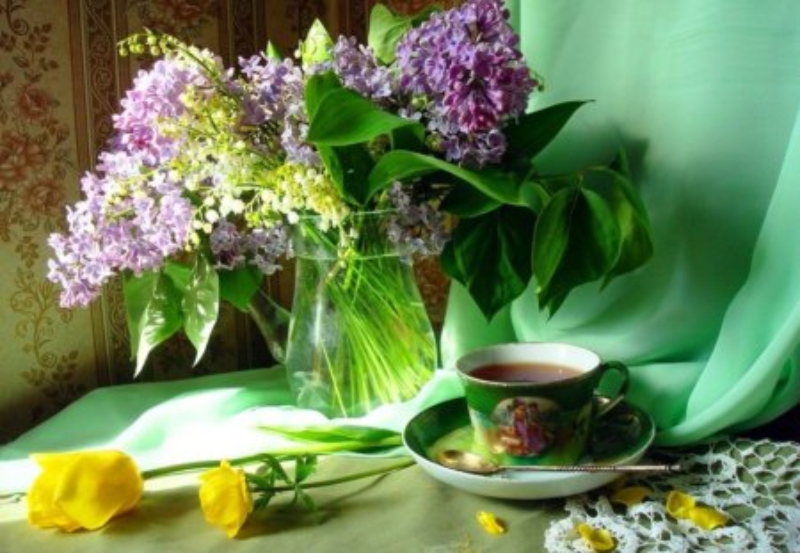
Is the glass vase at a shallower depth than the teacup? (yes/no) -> No.
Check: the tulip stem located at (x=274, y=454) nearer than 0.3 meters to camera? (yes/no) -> No.
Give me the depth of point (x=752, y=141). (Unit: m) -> 0.811 meters.
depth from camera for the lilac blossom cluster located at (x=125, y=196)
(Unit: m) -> 0.838 meters.
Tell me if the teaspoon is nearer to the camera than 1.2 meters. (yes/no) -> Yes.
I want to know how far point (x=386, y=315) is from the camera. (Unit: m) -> 0.880 meters.
